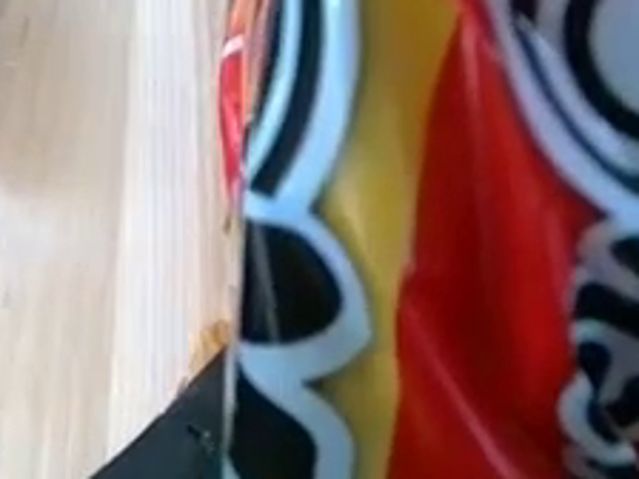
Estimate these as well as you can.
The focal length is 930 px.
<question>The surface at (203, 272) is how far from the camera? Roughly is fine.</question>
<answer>Approximately 0.19 m.</answer>
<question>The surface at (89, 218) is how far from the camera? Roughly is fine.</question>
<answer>Approximately 0.20 m.</answer>
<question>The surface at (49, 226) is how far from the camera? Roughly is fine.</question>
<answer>Approximately 0.21 m.</answer>
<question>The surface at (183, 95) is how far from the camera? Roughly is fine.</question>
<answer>Approximately 0.20 m.</answer>
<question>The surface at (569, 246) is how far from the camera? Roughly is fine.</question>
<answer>Approximately 0.06 m.</answer>
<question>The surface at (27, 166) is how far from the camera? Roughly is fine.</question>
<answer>Approximately 0.22 m.</answer>
